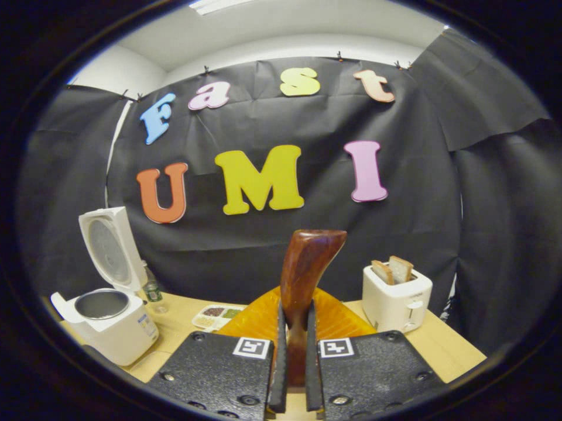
**Question:** How far from the camera would you say point (251, 325) is? Roughly is fine.
**Answer:** It's 3 inches away.

**Question:** Camera-to-point (257, 185) range? Roughly is fine.
**Answer:** Roughly 31 inches.

**Question:** Judging from the image, how far is point (278, 199) from point (333, 174)? Roughly is fine.
**Answer:** approx 10 inches

**Question:** What's the depth to point (343, 186)? Roughly is fine.
**Answer:** It's roughly 29 inches from the lens.

**Question:** So how far away from us is point (333, 174) in this picture? Roughly is fine.
**Answer:** Estimated at 30 inches.

**Question:** How far off is point (219, 107) from whoever took this picture? Roughly is fine.
**Answer:** Estimated at 30 inches.

**Question:** How far off is point (343, 186) from point (219, 107)? Roughly is fine.
**Answer:** Approximately 29 inches.

**Question:** Please estimate how far point (257, 185) lies from point (233, 279). Roughly is fine.
**Answer:** Approximately 20 inches.

